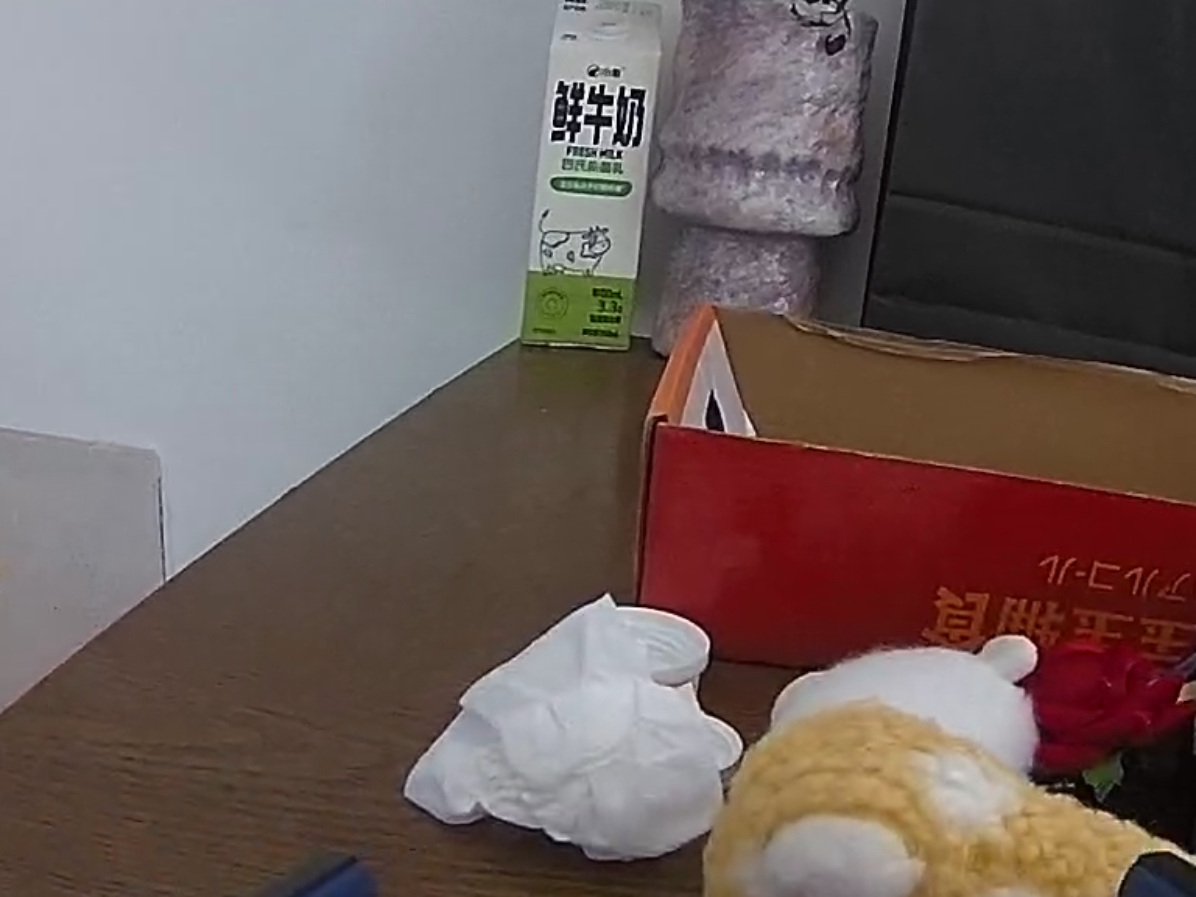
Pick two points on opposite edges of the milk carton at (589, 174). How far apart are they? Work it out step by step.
Physical size ≈ 7.1 cm
Opposite edges: (537, 169), (646, 180)
Size in pixels = √((646 − 537)² + (180 − 169)²) = 110 px
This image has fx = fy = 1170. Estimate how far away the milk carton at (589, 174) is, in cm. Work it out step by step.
Distance from the camera = focal length × physical size / size in pixels = 1170 × 7.1 / 110 = 75.5 cm
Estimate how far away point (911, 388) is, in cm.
55.4
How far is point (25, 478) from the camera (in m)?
0.955
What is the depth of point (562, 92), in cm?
70.0
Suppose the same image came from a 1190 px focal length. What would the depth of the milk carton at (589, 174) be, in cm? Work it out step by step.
Distance from the camera = focal length × physical size / size in pixels = 1190 × 7.1 / 110 = 76.8 cm
